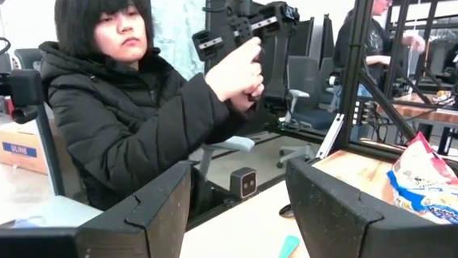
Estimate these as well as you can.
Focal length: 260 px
Is the gap between the camera and the table seen at 245,237 smaller than 69cm?
A. No
B. Yes
Answer: B. Yes
Along the viewing direction, how far away is the spot at pixel 75,69?
A. 198.4cm
B. 51.3cm
C. 390.1cm
D. 100.9cm
Answer: B. 51.3cm
Which is the more distant of the spot at pixel 337,169 and the spot at pixel 328,255?
A. the spot at pixel 337,169
B. the spot at pixel 328,255
Answer: A. the spot at pixel 337,169
Measured from the camera, is the spot at pixel 124,181 farther than the spot at pixel 179,239?
A. Yes
B. No
Answer: A. Yes
